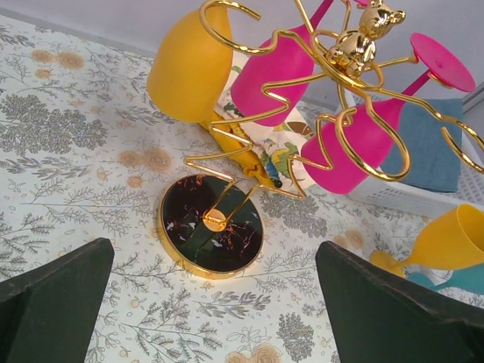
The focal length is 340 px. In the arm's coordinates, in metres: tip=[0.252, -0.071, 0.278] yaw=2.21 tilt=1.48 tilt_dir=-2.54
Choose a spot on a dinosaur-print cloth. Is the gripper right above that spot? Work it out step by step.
Dinosaur-print cloth: at (275, 143)
Spot straight below the gripper: (112, 354)
Gap right in the image ≈ 0.197 m
Gap up in the image ≈ 0.325 m
Image right, in the arm's axes = (cos(yaw), sin(yaw)) = (cos(2.21), sin(2.21)) = (-0.597, 0.803)
Image up, in the arm's axes = (-sin(yaw), cos(yaw)) = (-0.803, -0.597)
Move = gap right · image right + gap up · image up = 0.197 · (-0.597, 0.803) + 0.325 · (-0.803, -0.597) = (-0.379, -0.036) m
New position = tip + move = (0.252, -0.071) + (-0.379, -0.036) = (-0.127, -0.107) m
Length of the move = √((-0.379)² + (-0.036)²) = 0.381 m
Lined up (within 0.02 m)? 0.381 ≥ 0.02, so no
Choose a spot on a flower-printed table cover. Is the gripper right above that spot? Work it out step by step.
Flower-printed table cover: at (57, 153)
Spot straight below the gripper: (112, 354)
Gap right in the image ≈ -0.112 m
Gap up in the image ≈ 0.237 m
Image right, in the arm's axes = (cos(yaw), sin(yaw)) = (cos(2.21), sin(2.21)) = (-0.597, 0.803)
Image up, in the arm's axes = (-sin(yaw), cos(yaw)) = (-0.803, -0.597)
Move = gap right · image right + gap up · image up = -0.112 · (-0.597, 0.803) + 0.237 · (-0.803, -0.597) = (-0.123, -0.231) m
New position = tip + move = (0.252, -0.071) + (-0.123, -0.231) = (0.129, -0.302) m
Length of the move = √((-0.123)² + (-0.231)²) = 0.262 m
Lined up (within 0.02 m)? 0.262 ≥ 0.02, so no
